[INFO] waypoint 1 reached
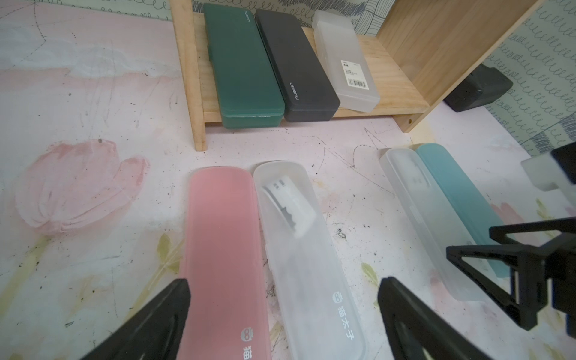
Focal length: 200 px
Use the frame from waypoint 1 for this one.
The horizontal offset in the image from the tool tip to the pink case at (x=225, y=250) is 6.0 cm left.
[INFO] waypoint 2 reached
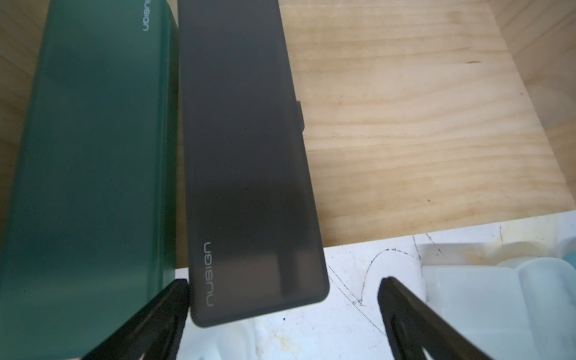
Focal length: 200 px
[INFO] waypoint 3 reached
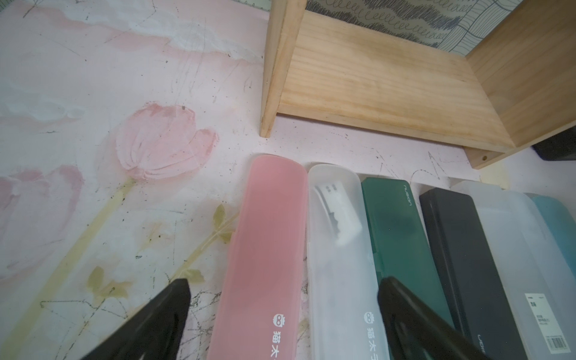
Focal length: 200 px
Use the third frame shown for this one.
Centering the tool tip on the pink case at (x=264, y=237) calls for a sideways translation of 2.1 cm left.
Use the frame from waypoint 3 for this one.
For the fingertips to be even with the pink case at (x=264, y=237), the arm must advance 10.1 cm.
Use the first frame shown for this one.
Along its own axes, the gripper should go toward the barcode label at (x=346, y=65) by 9.1 cm right and 8.8 cm up.
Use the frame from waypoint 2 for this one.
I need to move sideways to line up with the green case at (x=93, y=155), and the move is 10.0 cm left.
